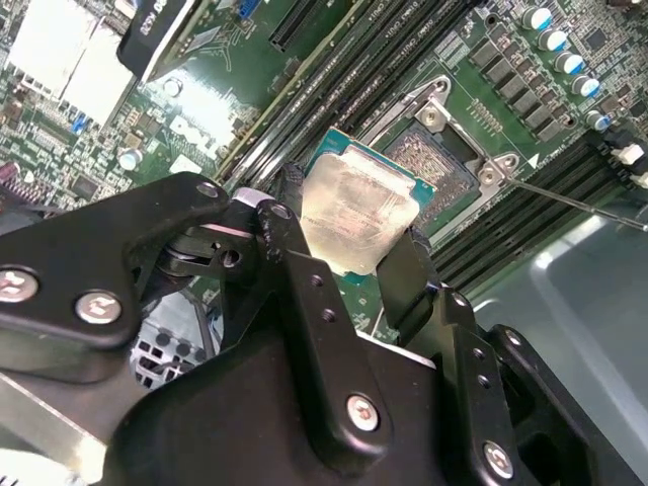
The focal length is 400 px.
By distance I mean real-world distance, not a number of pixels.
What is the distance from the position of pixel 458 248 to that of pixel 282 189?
140 millimetres

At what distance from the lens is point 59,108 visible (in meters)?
0.191

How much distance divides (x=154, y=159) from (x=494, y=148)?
174 millimetres

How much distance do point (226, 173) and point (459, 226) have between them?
0.132m

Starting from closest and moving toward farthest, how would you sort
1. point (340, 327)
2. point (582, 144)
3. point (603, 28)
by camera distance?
point (340, 327)
point (603, 28)
point (582, 144)

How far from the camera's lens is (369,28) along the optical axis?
0.171 metres

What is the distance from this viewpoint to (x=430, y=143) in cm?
19.8

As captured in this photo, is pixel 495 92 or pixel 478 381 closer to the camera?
pixel 478 381

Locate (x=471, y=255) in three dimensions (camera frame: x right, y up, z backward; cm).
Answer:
(8.9, -0.9, -23.8)

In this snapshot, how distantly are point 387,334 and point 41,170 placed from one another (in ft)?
0.749

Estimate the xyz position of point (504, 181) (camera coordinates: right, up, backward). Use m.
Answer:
(0.095, 0.031, -0.209)

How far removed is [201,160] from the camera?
20.6 cm

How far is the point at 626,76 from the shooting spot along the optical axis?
0.600 ft

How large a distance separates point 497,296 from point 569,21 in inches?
5.87

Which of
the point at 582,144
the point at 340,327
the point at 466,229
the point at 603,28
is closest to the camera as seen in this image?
the point at 340,327

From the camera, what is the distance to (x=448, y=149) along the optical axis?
0.659 feet

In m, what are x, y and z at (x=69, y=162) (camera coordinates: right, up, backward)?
(-0.131, 0.041, -0.207)

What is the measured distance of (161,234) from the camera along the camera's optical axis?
8.5 centimetres

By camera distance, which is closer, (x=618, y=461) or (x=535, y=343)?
(x=618, y=461)

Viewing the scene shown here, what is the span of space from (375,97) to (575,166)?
11.1 centimetres

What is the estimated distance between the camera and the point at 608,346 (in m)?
0.183

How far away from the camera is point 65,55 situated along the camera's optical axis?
17.1 cm

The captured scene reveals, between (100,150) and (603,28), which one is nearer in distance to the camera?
(603,28)
